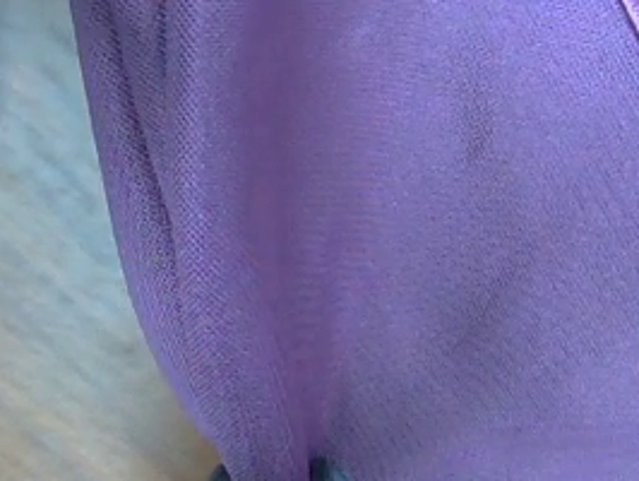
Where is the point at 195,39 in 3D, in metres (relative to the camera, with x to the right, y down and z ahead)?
(-0.015, -0.024, 0.120)

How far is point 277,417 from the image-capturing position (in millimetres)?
130

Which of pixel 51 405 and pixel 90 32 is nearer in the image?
pixel 90 32

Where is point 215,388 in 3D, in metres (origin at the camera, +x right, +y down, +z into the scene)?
(-0.014, 0.020, 0.127)

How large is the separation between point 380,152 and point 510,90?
19 mm

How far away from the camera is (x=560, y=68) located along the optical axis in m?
0.129

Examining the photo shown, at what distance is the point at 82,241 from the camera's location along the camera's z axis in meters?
0.139

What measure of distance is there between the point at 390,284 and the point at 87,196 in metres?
0.045

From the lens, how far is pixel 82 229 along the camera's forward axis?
0.138m

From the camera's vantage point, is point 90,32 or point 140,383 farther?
point 140,383

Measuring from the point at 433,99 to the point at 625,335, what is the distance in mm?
45

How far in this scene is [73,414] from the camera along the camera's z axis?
147 mm

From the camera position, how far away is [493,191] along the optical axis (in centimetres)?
13.4

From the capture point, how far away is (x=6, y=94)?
13.3 cm

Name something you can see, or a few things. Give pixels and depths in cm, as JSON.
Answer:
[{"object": "napkin", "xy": [512, 260], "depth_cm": 13.6}]

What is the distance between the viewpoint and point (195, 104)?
0.121 meters

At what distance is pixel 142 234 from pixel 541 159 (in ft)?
0.180
